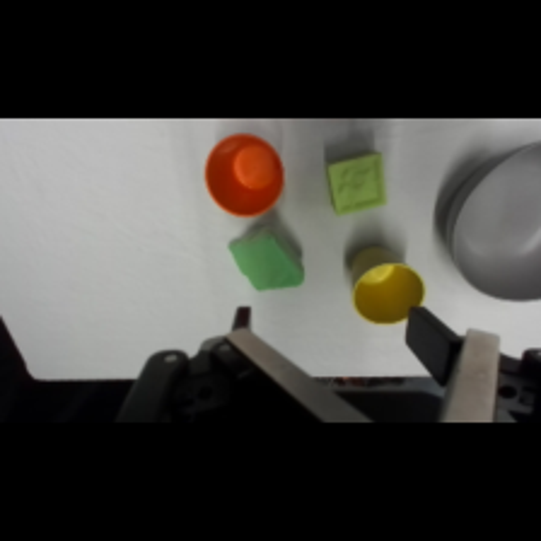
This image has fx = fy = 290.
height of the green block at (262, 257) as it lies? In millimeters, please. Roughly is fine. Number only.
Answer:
59
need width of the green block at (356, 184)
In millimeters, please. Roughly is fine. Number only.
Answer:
53
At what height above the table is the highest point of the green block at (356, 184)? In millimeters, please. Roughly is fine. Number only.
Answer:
50
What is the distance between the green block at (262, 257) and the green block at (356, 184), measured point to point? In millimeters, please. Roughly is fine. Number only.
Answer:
138
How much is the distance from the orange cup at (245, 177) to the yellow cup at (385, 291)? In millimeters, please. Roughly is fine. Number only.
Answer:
237
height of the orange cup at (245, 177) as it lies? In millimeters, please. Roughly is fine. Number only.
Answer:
71
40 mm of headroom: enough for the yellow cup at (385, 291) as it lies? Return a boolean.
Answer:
False
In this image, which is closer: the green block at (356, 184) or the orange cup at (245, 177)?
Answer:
green block
